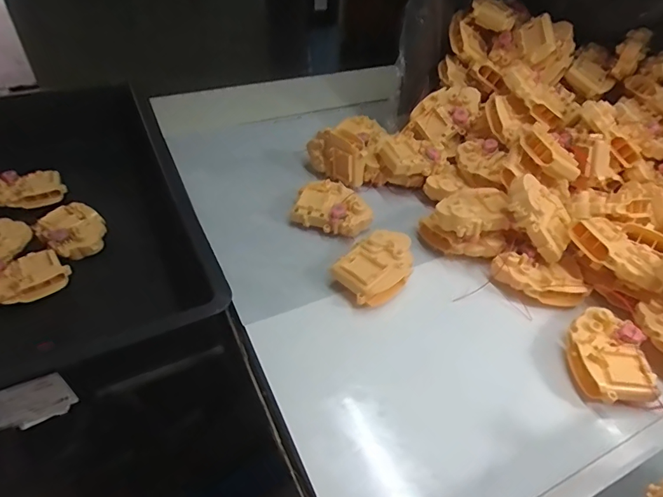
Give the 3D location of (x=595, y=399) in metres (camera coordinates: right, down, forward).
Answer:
(0.241, 0.137, 0.395)

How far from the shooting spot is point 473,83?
65.2cm

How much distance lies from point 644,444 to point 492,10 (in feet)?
1.904

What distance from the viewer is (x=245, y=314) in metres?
0.468

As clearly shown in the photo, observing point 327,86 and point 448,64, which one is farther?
point 327,86

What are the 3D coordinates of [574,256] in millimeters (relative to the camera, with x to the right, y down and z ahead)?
(277, 9, 497)

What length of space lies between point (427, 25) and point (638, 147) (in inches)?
12.82

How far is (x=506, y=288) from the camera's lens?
49.4cm

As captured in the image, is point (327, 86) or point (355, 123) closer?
point (355, 123)

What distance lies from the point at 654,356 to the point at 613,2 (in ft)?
1.776

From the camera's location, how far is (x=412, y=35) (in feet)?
2.010

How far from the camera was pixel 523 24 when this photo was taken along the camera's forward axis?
2.091 ft

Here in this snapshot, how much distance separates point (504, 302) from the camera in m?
0.487

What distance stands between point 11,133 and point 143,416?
1.862 feet

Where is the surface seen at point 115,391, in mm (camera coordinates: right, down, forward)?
(-217, 145, 470)

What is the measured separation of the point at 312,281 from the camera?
1.652 feet

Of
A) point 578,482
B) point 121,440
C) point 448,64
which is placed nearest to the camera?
point 578,482

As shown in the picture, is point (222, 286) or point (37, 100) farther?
point (37, 100)

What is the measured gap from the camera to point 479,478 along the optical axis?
36.2 cm

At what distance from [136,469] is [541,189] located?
0.581 metres

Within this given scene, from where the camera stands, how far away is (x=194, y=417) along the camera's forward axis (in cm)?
54.7

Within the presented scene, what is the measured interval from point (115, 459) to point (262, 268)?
284 mm

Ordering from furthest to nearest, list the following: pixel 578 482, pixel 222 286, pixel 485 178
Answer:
1. pixel 485 178
2. pixel 222 286
3. pixel 578 482
